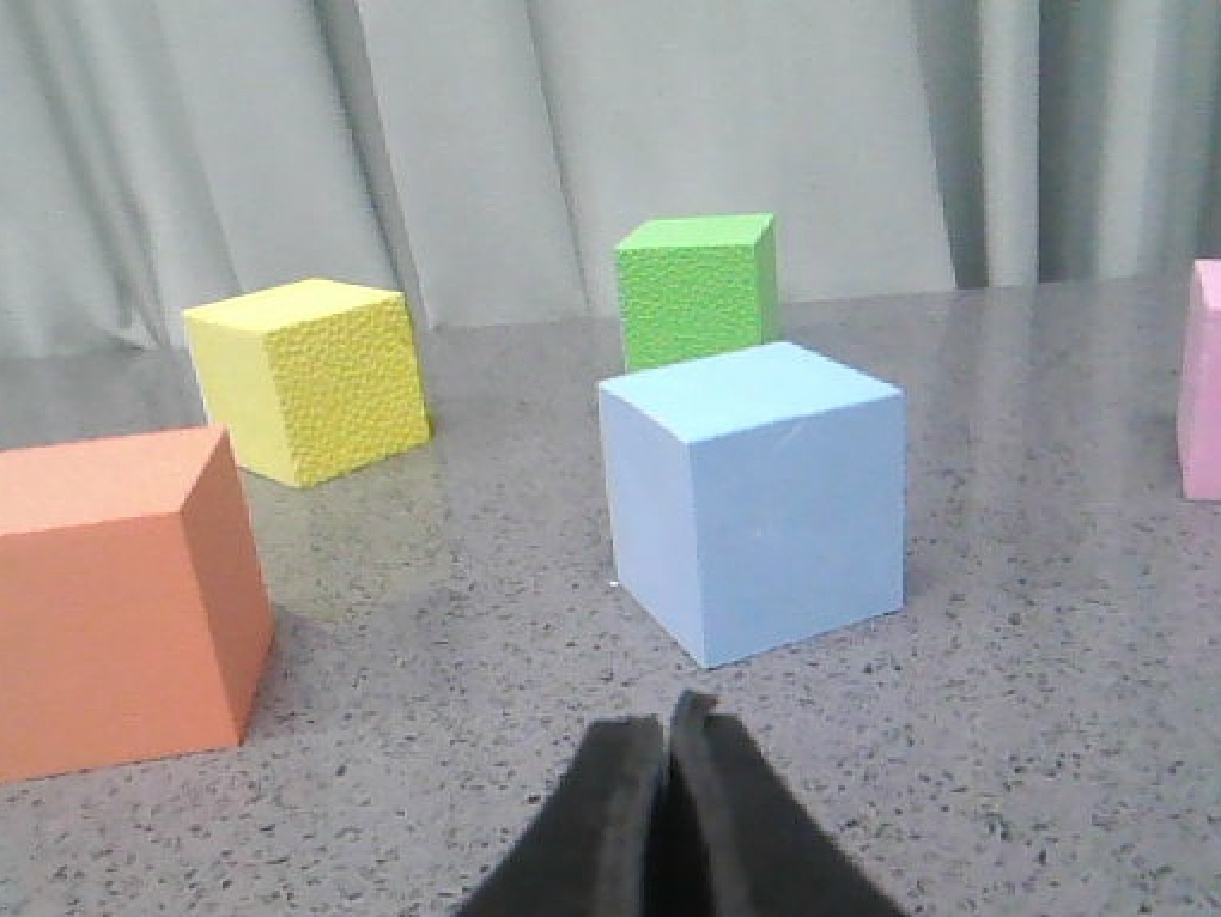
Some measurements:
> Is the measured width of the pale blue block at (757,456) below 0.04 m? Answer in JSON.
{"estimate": false}
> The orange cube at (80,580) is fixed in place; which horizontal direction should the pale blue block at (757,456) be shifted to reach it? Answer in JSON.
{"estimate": "left"}
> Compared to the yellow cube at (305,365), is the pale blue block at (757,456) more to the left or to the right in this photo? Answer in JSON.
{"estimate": "right"}
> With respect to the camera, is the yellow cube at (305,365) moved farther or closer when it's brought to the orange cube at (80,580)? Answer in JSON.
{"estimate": "closer"}
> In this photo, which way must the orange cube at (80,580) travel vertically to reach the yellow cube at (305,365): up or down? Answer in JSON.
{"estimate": "up"}
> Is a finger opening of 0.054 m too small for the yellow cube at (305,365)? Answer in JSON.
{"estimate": true}
